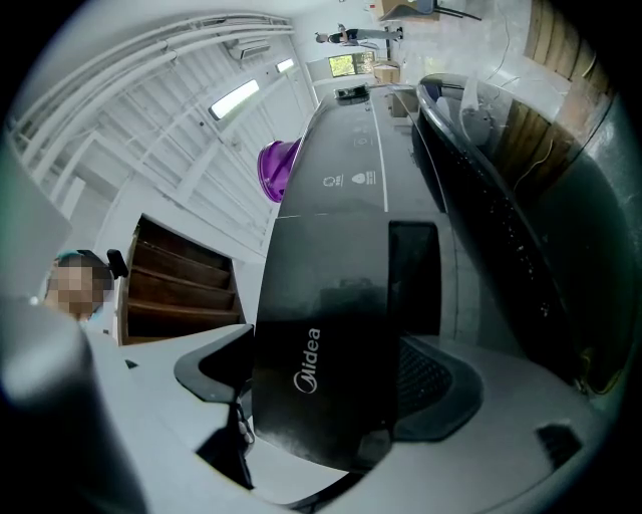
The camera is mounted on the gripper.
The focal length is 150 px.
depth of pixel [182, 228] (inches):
44.5
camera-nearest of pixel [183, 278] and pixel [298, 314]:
pixel [298, 314]
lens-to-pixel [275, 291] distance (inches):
4.1
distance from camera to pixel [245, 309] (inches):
64.9
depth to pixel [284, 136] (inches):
116.8
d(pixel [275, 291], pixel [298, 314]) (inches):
0.9
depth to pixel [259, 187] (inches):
97.8
